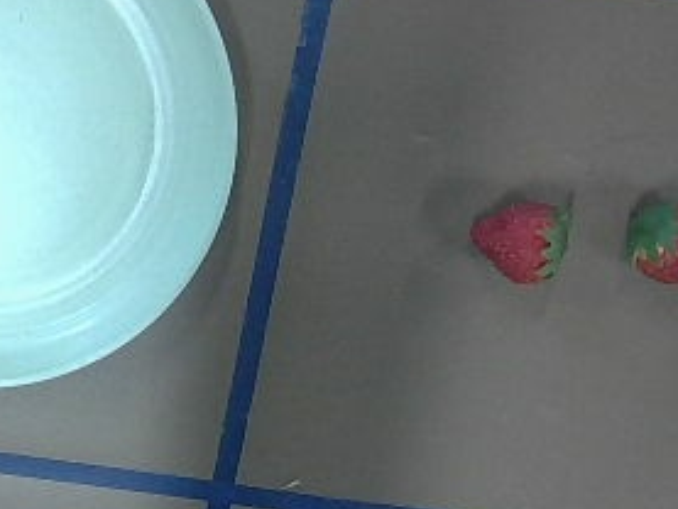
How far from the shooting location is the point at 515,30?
0.45 m

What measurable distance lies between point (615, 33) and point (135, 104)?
7.22 inches

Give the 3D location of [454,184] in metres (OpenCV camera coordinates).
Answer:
(0.044, -0.027, 0.462)

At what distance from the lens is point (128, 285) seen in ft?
1.43

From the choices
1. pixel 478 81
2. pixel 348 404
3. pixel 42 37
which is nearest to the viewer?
pixel 42 37

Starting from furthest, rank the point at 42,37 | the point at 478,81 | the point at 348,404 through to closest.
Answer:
the point at 348,404, the point at 478,81, the point at 42,37

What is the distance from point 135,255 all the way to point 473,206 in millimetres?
135

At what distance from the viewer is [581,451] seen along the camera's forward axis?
503 millimetres

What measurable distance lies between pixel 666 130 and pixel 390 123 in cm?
10.9

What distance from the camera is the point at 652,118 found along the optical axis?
1.531ft

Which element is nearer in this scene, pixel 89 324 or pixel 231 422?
pixel 89 324

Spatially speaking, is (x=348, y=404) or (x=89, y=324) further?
(x=348, y=404)

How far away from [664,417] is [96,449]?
0.790 feet

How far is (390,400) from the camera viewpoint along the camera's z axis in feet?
1.59

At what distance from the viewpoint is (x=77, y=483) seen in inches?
18.62

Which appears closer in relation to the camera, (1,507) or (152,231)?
(152,231)

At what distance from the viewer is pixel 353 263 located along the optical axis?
465 millimetres

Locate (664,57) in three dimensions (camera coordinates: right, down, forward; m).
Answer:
(0.123, -0.075, 0.461)

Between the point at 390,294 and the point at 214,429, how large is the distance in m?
0.09

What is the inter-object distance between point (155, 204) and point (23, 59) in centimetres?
7.2

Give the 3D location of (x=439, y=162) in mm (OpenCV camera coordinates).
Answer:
(38, -36, 459)

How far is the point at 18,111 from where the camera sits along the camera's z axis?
42.2 cm

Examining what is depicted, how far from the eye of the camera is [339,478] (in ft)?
1.61
